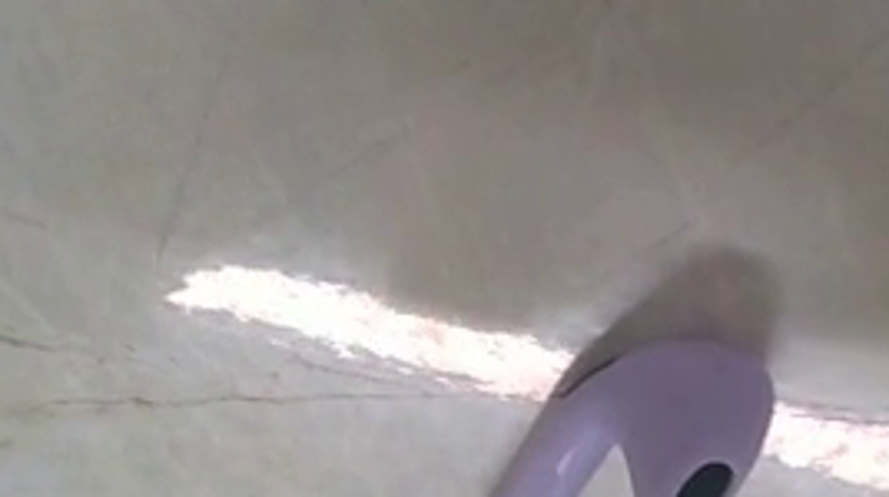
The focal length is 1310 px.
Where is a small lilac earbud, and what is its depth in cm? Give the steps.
Location: (681, 405)
Opposite edges: (505, 470), (768, 416)
Size in the image = sqrt((768 - 505)**2 + (470 - 416)**2) = 268 px
Real size ~ 2.5 cm
Distance from the camera = focal length * real size / size in the image = 1310 * 2.5 / 268 = 12.2 cm
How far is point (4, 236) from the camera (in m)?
0.120
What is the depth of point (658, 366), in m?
0.116
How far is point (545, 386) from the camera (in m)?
0.119
